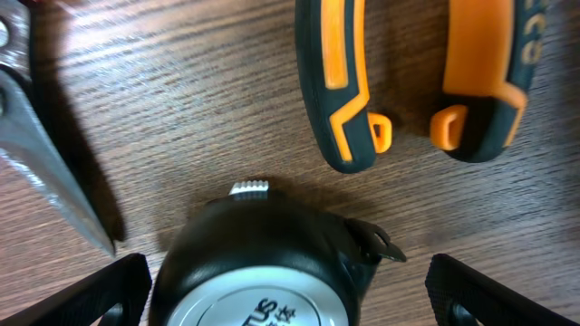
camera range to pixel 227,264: 6.3 centimeters.
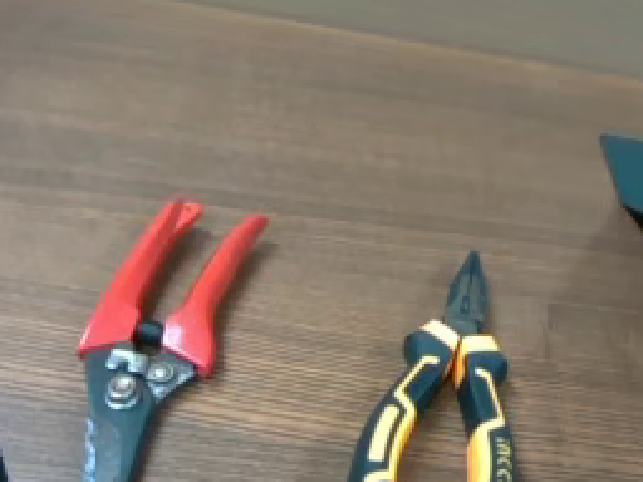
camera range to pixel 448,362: 31.8 centimeters.
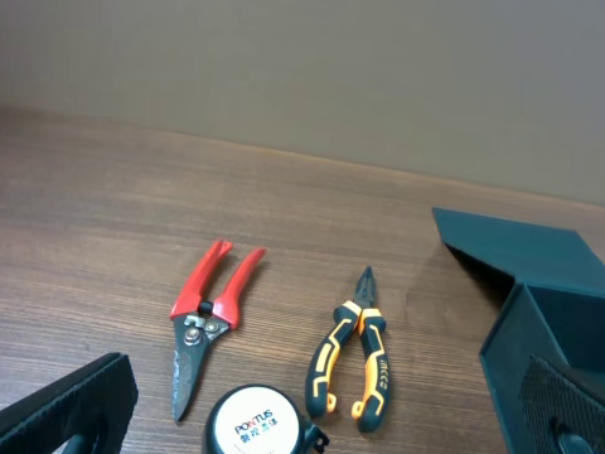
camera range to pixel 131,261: 37.3 centimeters.
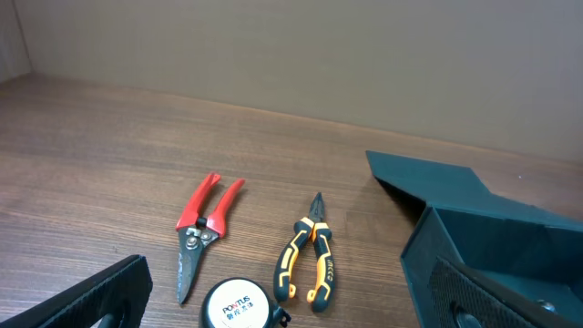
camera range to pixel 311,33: 53.4 centimeters.
